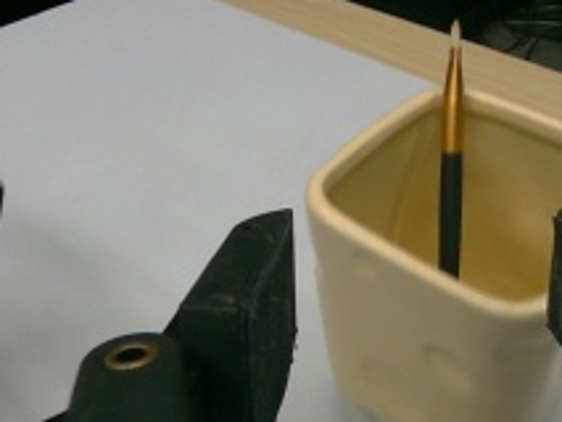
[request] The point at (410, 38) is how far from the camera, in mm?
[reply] Somewhere near 496 mm.
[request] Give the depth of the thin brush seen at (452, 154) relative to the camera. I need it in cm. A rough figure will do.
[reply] I'd say 19 cm.
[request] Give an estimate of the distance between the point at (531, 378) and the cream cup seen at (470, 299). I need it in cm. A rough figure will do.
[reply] About 4 cm, straight-line.
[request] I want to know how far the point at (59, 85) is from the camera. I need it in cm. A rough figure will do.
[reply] Roughly 45 cm.
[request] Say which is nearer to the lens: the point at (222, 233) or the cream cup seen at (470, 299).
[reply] Pretty sure it's the cream cup seen at (470, 299).
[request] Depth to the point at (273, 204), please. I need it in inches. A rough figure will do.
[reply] That's 13 in.
